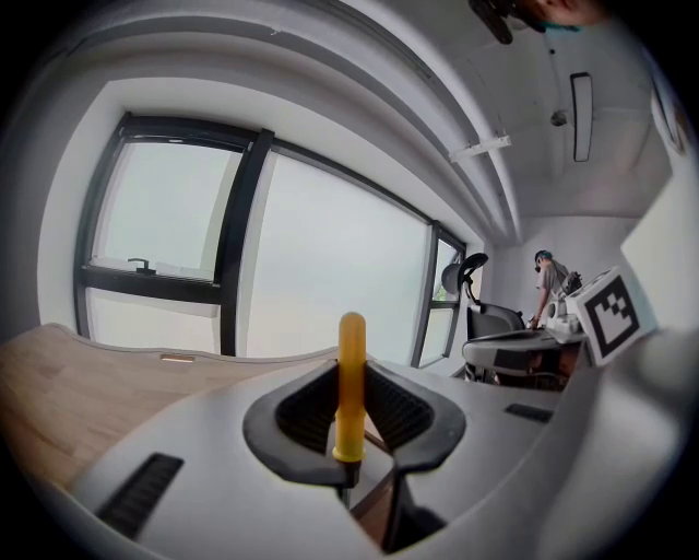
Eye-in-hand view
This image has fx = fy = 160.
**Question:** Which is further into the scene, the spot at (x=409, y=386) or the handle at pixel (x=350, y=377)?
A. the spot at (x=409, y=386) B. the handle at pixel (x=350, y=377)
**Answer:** B. the handle at pixel (x=350, y=377)

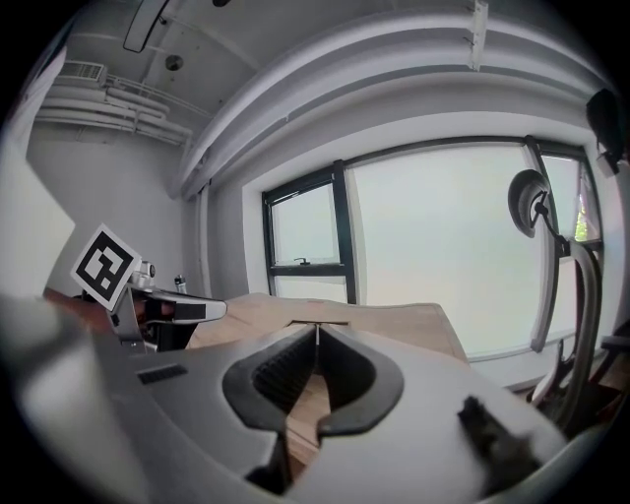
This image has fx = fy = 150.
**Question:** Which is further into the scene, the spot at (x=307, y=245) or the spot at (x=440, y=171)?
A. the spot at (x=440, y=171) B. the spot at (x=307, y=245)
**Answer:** B. the spot at (x=307, y=245)

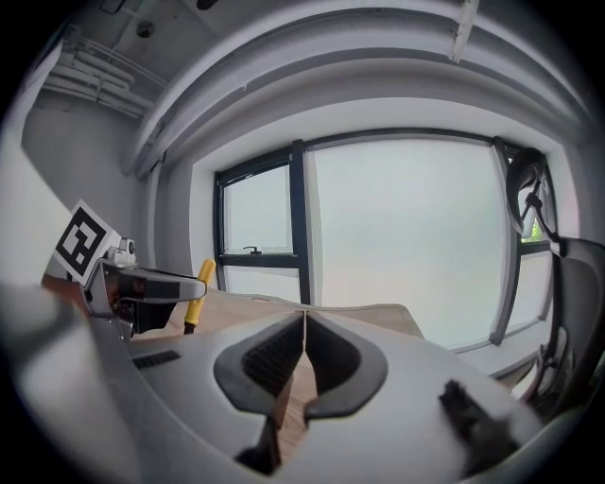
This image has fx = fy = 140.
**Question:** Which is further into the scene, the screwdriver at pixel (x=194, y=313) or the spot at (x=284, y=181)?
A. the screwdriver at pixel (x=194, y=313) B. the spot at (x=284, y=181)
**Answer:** B. the spot at (x=284, y=181)

